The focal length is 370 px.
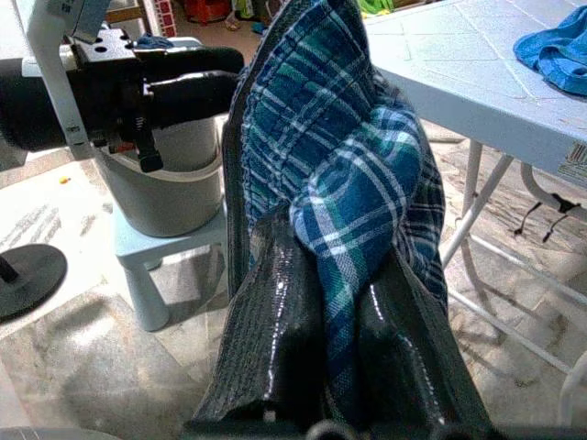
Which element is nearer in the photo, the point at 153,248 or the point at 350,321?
the point at 350,321

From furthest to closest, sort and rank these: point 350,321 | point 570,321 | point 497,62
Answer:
point 570,321, point 497,62, point 350,321

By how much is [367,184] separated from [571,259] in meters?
1.346

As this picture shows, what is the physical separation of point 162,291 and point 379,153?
1119 millimetres

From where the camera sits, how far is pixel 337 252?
6.4 centimetres

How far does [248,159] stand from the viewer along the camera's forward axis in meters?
0.109

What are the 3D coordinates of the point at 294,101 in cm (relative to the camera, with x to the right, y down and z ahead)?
(0.1, -2.8, 9.2)

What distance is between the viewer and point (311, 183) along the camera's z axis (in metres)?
0.083

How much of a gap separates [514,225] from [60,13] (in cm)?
138.1

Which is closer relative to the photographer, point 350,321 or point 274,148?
point 350,321

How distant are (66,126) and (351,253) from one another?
0.586ft

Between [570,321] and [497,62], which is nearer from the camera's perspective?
[497,62]

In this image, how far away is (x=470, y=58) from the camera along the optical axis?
0.464 meters

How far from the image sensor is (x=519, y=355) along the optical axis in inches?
35.99

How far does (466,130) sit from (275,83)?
1.169 ft

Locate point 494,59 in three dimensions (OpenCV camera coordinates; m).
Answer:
(0.254, -0.197, 0.464)

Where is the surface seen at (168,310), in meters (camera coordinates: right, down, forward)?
(-0.344, 0.263, 1.029)

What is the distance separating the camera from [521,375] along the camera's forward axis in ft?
2.878

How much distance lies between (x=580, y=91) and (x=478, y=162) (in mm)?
395

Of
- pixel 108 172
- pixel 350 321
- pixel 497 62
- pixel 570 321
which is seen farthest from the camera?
pixel 570 321

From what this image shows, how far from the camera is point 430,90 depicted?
404 millimetres

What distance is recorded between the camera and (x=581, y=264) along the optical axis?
3.623 feet

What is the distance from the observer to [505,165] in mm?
809
